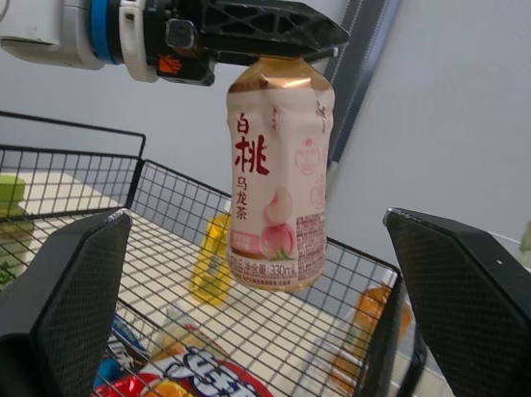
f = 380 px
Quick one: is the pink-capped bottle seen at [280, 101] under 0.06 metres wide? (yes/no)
Yes
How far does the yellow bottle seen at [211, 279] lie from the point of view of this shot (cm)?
Around 46.9 centimetres
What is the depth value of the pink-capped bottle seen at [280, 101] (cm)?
Around 18.6 centimetres
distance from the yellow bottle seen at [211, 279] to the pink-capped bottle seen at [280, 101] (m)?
Around 0.327 metres
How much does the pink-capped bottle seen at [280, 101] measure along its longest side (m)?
Around 0.122 metres
